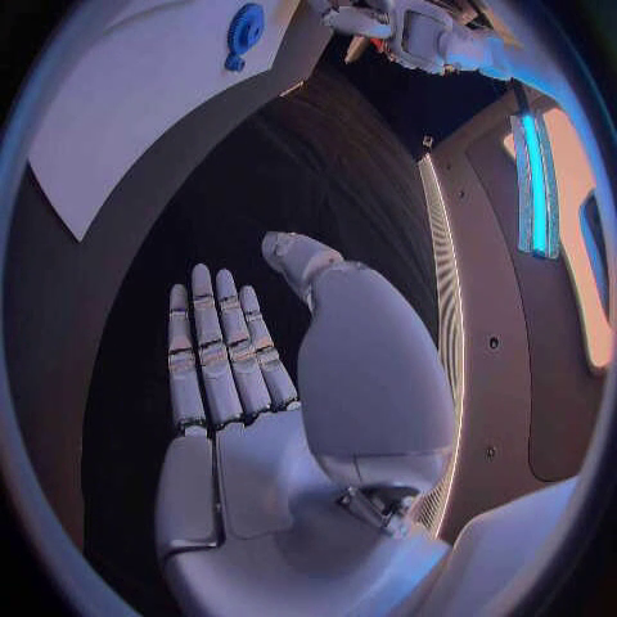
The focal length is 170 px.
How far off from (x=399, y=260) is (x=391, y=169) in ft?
2.716

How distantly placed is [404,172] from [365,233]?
1215 mm

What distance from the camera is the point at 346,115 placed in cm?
112.6

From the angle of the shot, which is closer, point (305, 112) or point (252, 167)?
point (252, 167)

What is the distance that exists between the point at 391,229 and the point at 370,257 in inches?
14.63

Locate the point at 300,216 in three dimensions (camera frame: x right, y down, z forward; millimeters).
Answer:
(-17, -334, 745)

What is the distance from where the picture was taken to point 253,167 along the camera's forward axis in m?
0.655

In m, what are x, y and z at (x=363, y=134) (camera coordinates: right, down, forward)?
(0.519, -1.229, 1.192)

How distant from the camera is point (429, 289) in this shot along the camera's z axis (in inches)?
52.61

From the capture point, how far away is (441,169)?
63.11 inches

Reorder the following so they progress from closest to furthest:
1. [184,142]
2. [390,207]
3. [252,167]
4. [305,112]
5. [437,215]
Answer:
[184,142]
[252,167]
[305,112]
[390,207]
[437,215]

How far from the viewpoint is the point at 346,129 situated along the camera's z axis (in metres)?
1.071

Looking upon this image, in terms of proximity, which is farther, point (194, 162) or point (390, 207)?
point (390, 207)

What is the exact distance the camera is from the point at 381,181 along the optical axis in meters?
1.174

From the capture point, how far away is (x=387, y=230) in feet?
3.600

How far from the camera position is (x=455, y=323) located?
4.071 feet

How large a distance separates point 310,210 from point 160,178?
0.700 m

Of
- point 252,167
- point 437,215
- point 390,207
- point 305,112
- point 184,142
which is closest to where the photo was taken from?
point 184,142

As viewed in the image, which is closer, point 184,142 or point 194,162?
point 184,142

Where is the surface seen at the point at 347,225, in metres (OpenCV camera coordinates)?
(0.237, -0.364, 0.892)

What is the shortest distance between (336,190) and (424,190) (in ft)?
5.932

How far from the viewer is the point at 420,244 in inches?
54.08

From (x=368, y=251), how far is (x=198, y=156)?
35.97 inches
